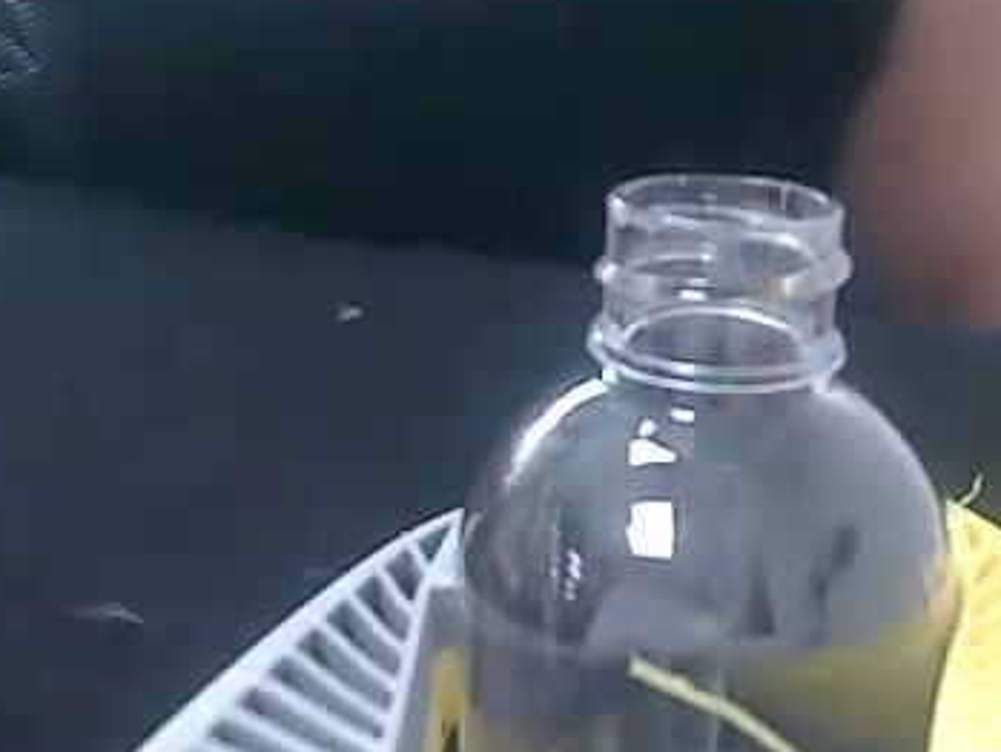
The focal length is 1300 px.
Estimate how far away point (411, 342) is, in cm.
45.7
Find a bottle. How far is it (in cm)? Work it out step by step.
Pixel: (709, 512)
Opposite edges: (464, 591), (955, 602)
Span in the image = √((955 - 464)² + (602 - 591)²) = 491 px
True span ≈ 4.0 cm
Distance from the camera = focal length · true span / span in the image = 1300 · 4.0 / 491 = 10.6 cm
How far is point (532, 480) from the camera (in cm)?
10.7
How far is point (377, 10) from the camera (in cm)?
48.1
